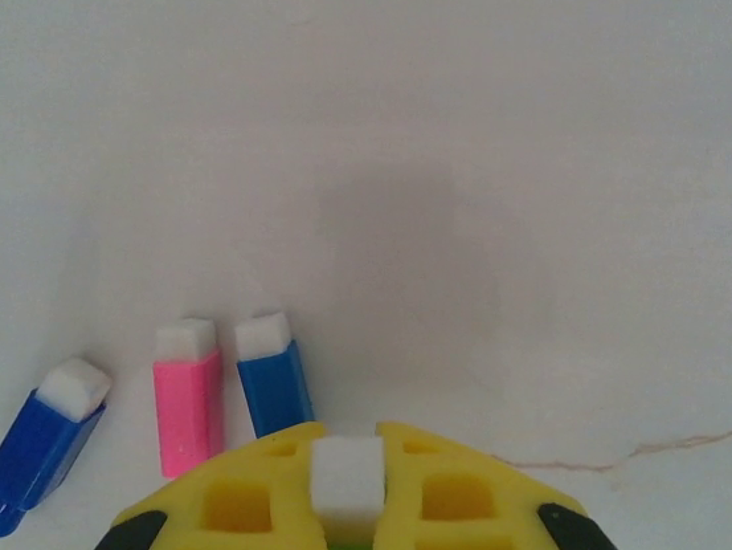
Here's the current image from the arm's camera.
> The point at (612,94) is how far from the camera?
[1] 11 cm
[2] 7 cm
1
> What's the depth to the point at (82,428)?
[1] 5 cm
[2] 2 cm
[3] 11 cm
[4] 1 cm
3
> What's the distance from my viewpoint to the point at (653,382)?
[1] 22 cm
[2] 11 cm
2
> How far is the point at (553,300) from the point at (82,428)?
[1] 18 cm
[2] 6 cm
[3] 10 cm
3
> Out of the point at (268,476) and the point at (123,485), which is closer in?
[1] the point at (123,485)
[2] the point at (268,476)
2
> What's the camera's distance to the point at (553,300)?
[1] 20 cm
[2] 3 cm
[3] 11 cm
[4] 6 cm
3
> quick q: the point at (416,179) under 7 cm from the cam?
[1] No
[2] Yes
1
